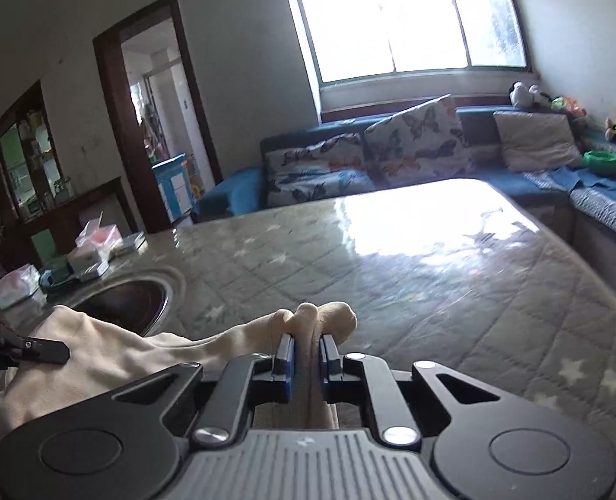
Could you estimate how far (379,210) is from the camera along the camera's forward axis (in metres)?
0.491

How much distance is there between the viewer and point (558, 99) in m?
1.626

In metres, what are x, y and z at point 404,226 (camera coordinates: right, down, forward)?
(0.129, -0.031, 0.416)

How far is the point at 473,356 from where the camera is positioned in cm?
19.7

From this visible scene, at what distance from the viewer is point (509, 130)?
1626 mm

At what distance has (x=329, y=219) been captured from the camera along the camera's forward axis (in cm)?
50.4

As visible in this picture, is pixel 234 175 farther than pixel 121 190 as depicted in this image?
No

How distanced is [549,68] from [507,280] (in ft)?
9.443

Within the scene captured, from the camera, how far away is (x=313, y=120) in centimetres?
202.5

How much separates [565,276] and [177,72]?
4776 mm

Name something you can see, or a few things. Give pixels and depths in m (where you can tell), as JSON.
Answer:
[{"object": "blue sofa", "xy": [521, 181], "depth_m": 1.397}, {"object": "bright window", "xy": [404, 21]}, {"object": "table", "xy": [435, 267], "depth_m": 0.311}]

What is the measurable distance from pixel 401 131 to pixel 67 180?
2737mm

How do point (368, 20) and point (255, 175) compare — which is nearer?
point (255, 175)

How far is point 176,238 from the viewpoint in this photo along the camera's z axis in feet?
1.997

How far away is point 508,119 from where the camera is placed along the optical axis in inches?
63.64

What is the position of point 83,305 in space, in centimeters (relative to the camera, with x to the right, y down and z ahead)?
(-36.7, 8.6, 42.8)

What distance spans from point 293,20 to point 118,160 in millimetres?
1742

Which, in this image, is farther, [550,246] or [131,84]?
[131,84]
